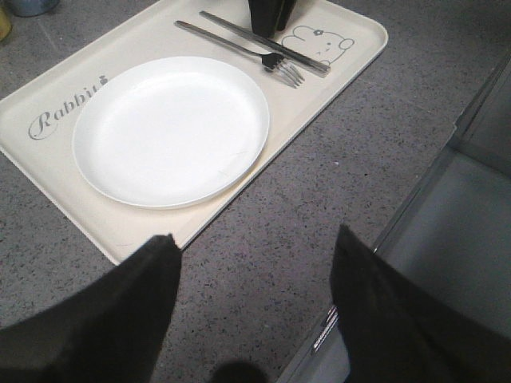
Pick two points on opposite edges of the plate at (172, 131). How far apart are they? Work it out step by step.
Real span ≈ 18.3 cm
Edges: (73, 132), (267, 132)
Span in the image = 267 - 73 = 194 px
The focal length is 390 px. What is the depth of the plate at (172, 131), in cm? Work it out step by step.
Distance = focal length × real span / span in the image = 390 × 18.3 / 194 = 36.8 cm
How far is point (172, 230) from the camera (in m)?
0.326
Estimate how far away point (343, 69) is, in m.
0.421
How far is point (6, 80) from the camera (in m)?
0.450
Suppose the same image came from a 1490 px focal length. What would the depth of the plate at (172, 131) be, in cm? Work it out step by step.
Distance = focal length × real span / span in the image = 1490 × 18.3 / 194 = 140.6 cm
